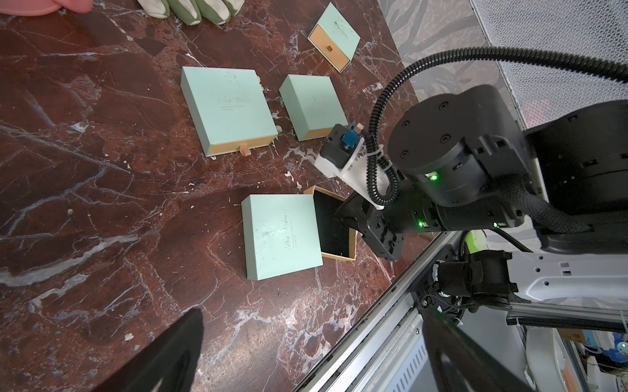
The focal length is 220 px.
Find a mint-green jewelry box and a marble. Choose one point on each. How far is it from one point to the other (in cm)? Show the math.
Mint-green jewelry box: at (282, 245), depth ~ 26.7 cm
Marble: at (123, 240), depth ~ 21.5 cm
Gap in the image plane ~ 15.0 cm
Depth gap = 26.7 - 21.5 = 5.2 cm
Distance = sqrt(gap in the image plane**2 + depth gap**2) = sqrt(15.0**2 + 5.2**2) = 15.9 cm
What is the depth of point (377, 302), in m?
0.379
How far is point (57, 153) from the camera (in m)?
0.204
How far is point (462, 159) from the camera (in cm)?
14.0
